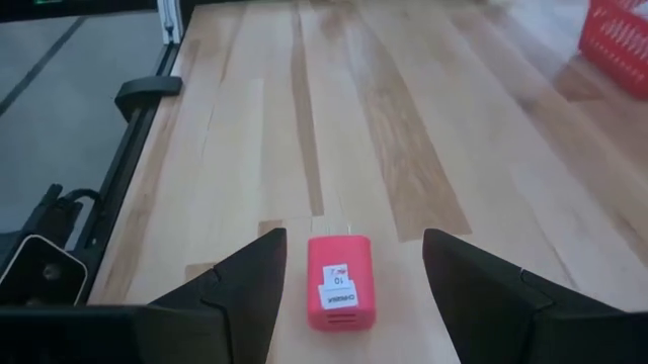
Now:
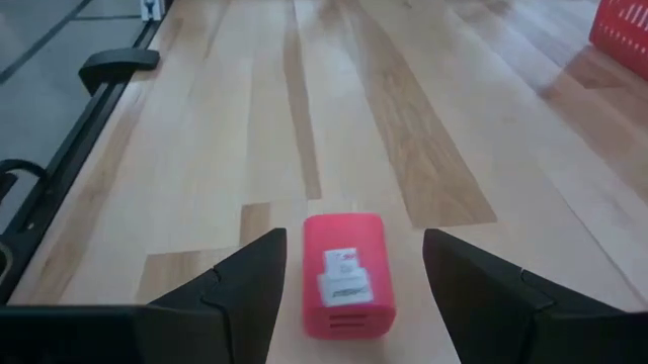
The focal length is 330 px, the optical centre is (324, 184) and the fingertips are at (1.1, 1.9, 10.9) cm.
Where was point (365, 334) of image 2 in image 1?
[355, 328]
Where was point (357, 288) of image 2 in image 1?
[347, 296]
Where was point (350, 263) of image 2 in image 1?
[342, 276]
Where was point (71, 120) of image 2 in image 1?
[113, 148]
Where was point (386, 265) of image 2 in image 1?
[370, 277]
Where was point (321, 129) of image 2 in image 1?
[324, 150]
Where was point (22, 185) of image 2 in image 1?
[85, 210]
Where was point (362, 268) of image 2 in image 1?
[351, 280]
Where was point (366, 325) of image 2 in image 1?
[355, 322]
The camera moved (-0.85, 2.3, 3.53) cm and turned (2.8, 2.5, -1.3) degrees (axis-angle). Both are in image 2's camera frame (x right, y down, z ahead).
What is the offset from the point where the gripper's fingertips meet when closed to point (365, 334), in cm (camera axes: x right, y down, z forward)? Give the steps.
Match in image 1: (355, 328)
Lens distortion: small
Without the rotation = (355, 328) rotated by (-2.8, -2.5, 1.3) degrees = (338, 348)
Parallax in x = 338 - 365 = -27 px
Pixels from centre = 338 - 324 = 14 px
Depth = (focal length * move right - pixels from centre * move ahead) / parallax = (330 * (-0.85) - 14 * 3.53) / (-27) = (-280.5 - 49.42) / (-27) = -329.92 / (-27) = 12.2 cm
Right of the camera = (x - centre x) * depth / focal length = (365 - 324) * 12.2 / 330 = 1.5 cm
Down from the camera = (y - centre y) * depth / focal length = (334 - 184) * 12.2 / 330 = 5.5 cm
From the fingertips = (right, down, depth) - fingertips = (1.5, 5.5, 12.2) - (1.1, 1.9, 10.9) = (0.4, 3.6, 1.3) cm
If I closed now, would that point be between the fingertips? no
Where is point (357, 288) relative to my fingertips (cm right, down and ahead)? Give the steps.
Match in image 1: (347, 296)
Lens distortion: small
Without the rotation = (347, 296) rotated by (-2.8, -2.5, 1.3) degrees = (330, 314)
Parallax in x = 330 - 357 = -27 px
Pixels from centre = 330 - 324 = 6 px
Depth = (focal length * move right - pixels from centre * move ahead) / parallax = (330 * (-0.85) - 6 * 3.53) / (-27) = (-280.5 - 21.18) / (-27) = -301.68 / (-27) = 11.2 cm
Right of the camera = (x - centre x) * depth / focal length = (357 - 324) * 11.2 / 330 = 1.1 cm
Down from the camera = (y - centre y) * depth / focal length = (288 - 184) * 11.2 / 330 = 3.5 cm
From the fingertips = (right, down, depth) - fingertips = (1.1, 3.5, 11.2) - (1.1, 1.9, 10.9) = (0.0, 1.6, 0.3) cm
If I closed now, would that point be between the fingertips? maybe
